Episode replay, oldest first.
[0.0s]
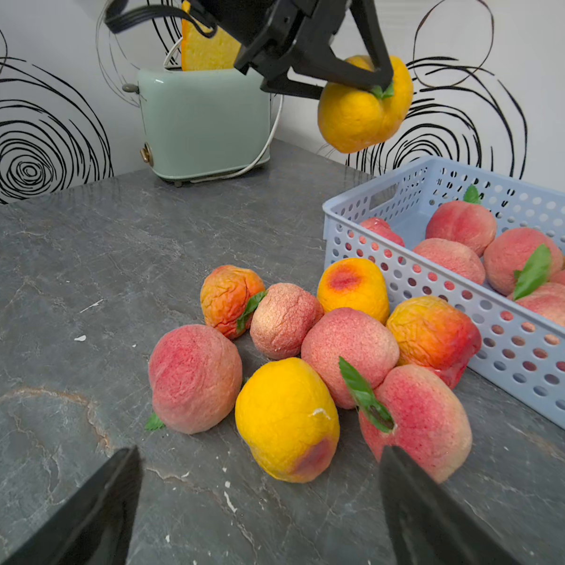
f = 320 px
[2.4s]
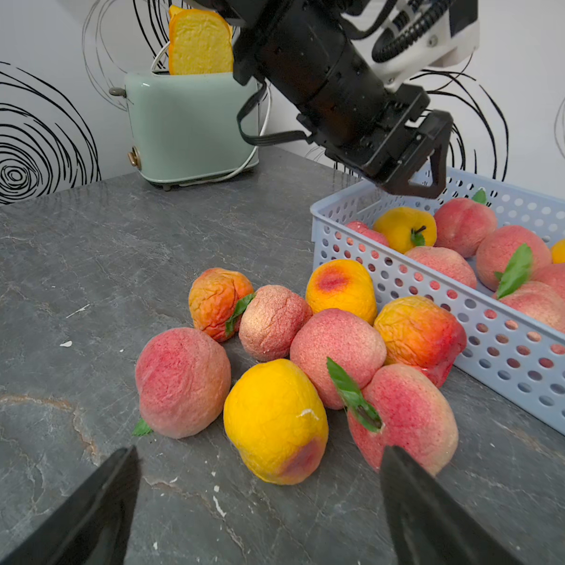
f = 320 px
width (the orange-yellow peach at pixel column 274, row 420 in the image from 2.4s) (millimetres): 58
